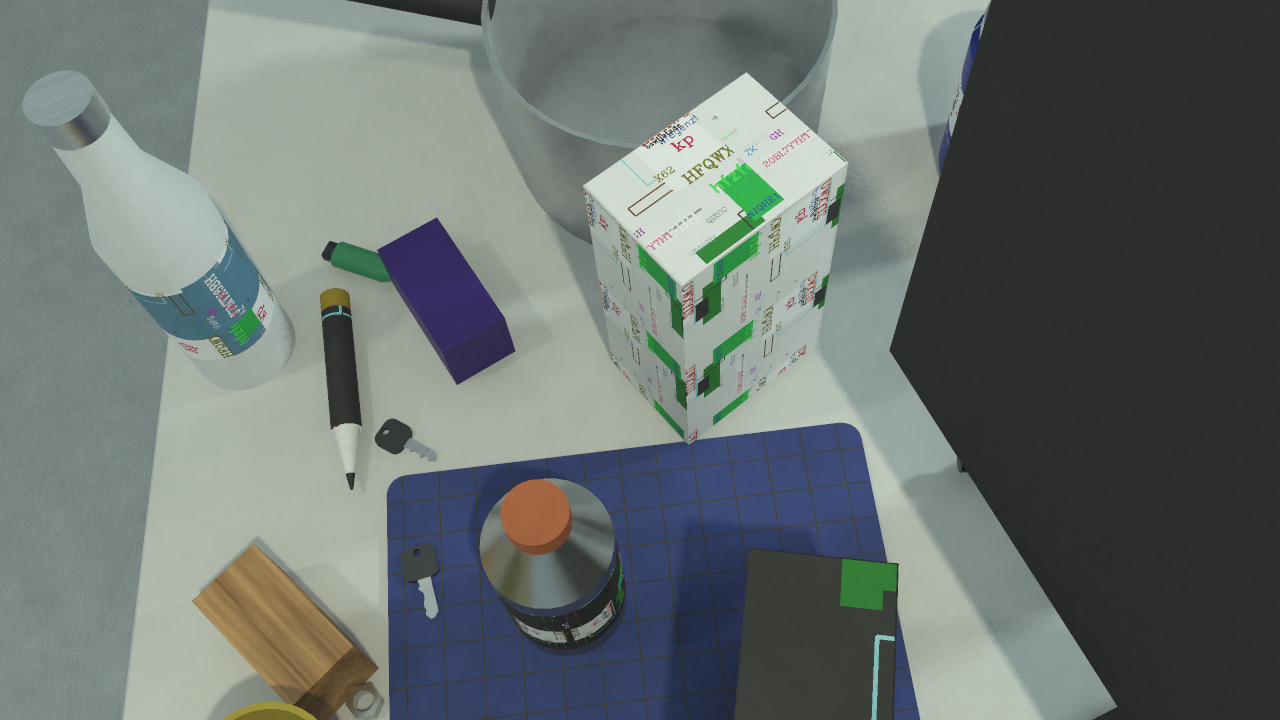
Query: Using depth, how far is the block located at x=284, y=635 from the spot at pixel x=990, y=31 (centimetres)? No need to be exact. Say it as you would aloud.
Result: forty-three centimetres
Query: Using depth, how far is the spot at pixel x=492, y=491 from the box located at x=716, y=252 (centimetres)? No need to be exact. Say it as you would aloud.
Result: twenty-two centimetres
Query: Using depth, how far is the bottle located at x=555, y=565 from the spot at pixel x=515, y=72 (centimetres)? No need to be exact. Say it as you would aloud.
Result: thirty-five centimetres
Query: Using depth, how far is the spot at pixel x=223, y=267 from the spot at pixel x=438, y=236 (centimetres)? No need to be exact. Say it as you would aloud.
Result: thirteen centimetres
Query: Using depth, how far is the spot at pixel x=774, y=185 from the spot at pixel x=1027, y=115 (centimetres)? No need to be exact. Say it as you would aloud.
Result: nineteen centimetres
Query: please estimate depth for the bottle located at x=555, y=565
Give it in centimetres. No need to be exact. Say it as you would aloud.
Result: fifty-three centimetres
